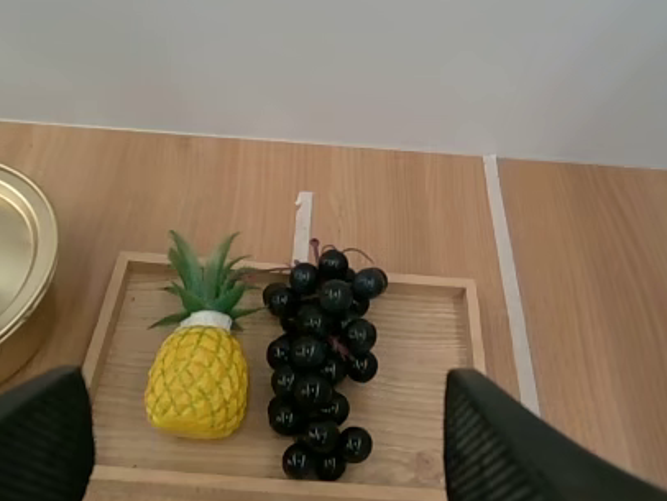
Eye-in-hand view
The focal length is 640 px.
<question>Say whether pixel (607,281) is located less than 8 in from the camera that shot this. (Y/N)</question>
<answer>N</answer>
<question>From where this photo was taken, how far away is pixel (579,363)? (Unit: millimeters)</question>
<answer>The depth is 457 mm.</answer>
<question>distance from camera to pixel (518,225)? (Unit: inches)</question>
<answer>It's roughly 20.8 in from the lens.</answer>
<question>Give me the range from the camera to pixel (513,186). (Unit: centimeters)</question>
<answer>The camera is 55.3 cm from pixel (513,186).</answer>
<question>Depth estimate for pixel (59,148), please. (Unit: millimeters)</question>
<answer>551 mm.</answer>
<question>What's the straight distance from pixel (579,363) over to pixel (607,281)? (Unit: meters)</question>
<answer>The distance is about 0.082 m.</answer>
